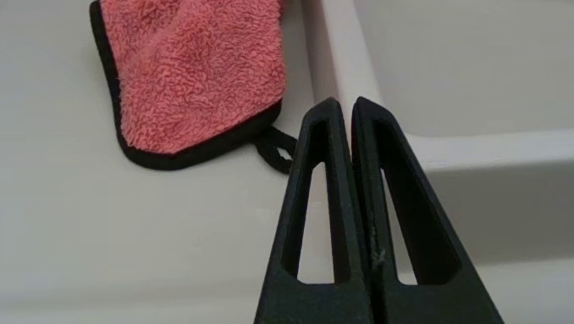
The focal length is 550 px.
As the crow flies, the surface at [176, 36] to the surface at [237, 320] is 13.2 cm.
Looking at the surface at [237, 320] and the surface at [133, 136], the one further back is the surface at [133, 136].
In this image, the depth of the surface at [176, 36] is roughly 25.5 cm.
Measured from the camera, the surface at [564, 250] is 20.3 cm away.
In this image, the depth of the surface at [565, 86] is roughly 37.8 cm.
Measured from the camera, the surface at [78, 229] is 23.8 cm away.
The depth at the surface at [1, 298] is 21.5 cm.
